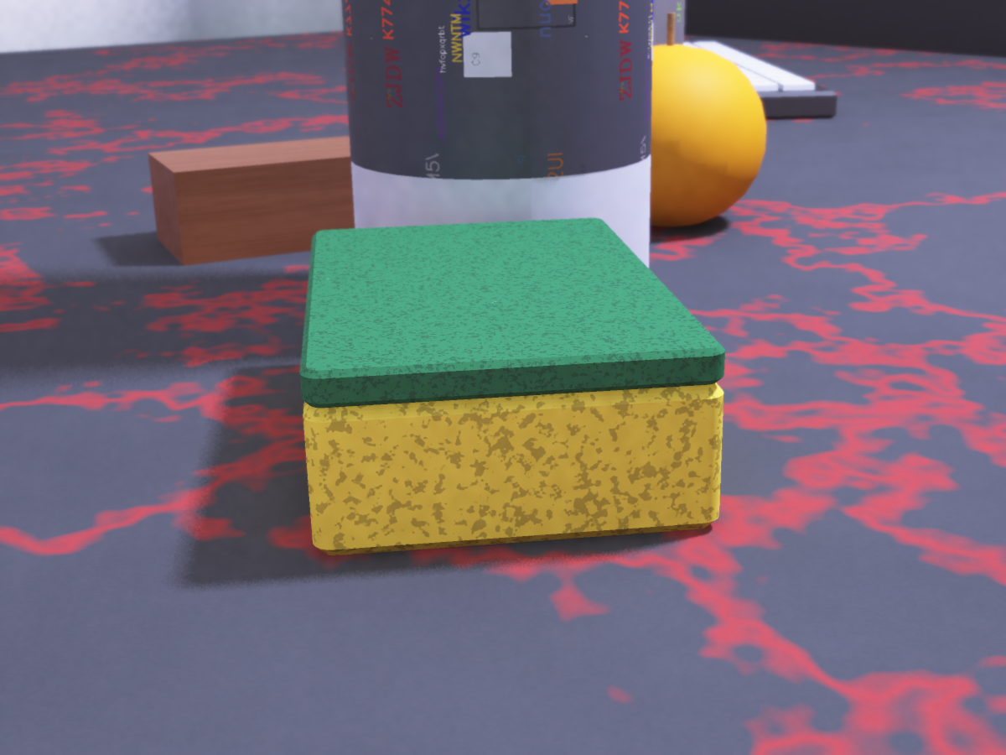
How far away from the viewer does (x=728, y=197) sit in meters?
0.408

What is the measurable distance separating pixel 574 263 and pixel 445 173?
0.181ft

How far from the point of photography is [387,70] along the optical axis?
0.292 m

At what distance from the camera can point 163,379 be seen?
287mm

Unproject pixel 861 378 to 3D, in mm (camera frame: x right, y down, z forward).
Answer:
(78, 0, 278)

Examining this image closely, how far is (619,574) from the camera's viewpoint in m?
0.195

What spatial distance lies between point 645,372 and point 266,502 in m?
0.072

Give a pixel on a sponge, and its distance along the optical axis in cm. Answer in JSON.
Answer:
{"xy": [501, 389], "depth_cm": 19.5}

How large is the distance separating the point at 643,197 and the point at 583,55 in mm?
43

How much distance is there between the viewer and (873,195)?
46.8 centimetres

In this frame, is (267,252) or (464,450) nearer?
(464,450)

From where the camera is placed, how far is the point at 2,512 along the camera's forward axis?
221mm

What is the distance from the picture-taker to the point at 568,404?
0.198m

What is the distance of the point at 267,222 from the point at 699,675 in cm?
26.2

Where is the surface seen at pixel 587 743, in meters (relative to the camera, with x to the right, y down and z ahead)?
(0.010, 0.044, 0.154)

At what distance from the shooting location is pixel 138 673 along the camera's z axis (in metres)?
0.171

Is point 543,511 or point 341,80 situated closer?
point 543,511

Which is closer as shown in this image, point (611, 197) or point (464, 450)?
point (464, 450)
